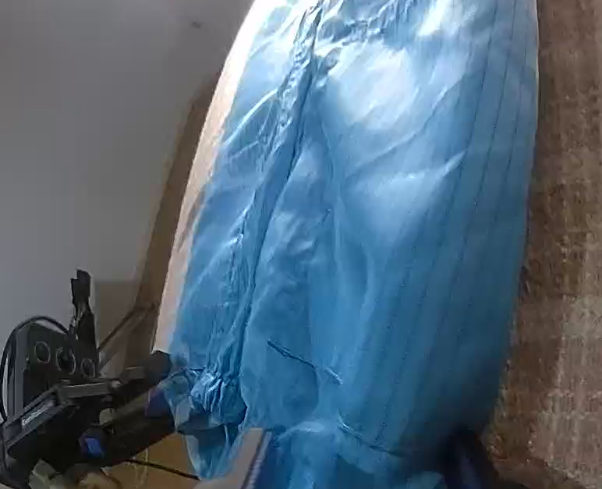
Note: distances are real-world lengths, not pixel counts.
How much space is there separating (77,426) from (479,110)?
1.091 feet

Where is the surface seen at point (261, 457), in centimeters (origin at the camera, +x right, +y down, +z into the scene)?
(-0.9, 4.7, 9.9)

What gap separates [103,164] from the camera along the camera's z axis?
2630 millimetres

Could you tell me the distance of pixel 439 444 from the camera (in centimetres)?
10.3

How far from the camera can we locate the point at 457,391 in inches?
4.14

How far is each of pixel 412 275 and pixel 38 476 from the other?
34.9 cm

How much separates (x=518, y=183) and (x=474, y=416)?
0.061 meters

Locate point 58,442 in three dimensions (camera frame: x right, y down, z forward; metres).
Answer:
(-0.190, 0.143, 0.311)

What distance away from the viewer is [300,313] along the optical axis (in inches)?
6.71

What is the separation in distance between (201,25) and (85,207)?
1.193 meters

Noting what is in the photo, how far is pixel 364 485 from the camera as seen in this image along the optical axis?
0.350 ft

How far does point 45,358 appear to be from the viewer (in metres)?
0.371

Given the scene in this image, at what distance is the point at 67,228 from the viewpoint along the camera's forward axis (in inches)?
99.42

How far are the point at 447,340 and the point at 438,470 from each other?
3.2cm

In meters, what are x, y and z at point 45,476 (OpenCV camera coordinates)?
(-0.208, 0.172, 0.307)

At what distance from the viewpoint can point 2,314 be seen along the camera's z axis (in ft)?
7.632

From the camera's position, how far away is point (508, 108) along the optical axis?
0.392 ft
